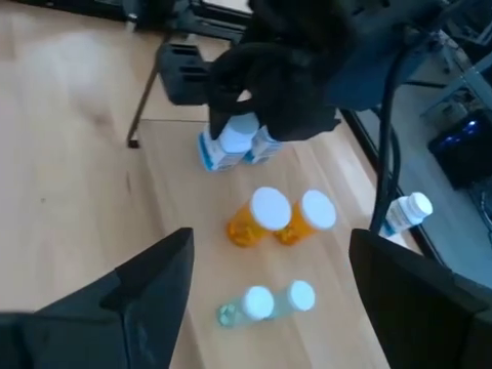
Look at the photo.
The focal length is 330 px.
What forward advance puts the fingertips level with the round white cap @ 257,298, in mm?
Approx. 126 mm
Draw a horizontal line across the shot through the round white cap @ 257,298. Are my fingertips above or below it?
Above
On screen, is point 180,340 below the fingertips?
Yes
